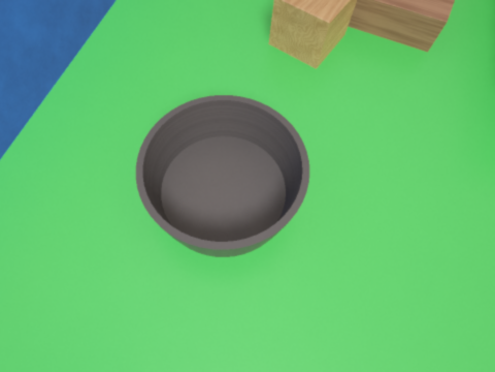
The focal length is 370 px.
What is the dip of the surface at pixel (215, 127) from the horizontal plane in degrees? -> 81 deg
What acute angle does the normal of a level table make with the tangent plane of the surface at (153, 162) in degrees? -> 8 deg
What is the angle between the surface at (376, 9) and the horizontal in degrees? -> 90 deg
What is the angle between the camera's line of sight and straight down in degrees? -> 25 deg
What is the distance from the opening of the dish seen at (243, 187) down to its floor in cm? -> 4.1 cm
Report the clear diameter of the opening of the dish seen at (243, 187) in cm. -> 10.9 cm
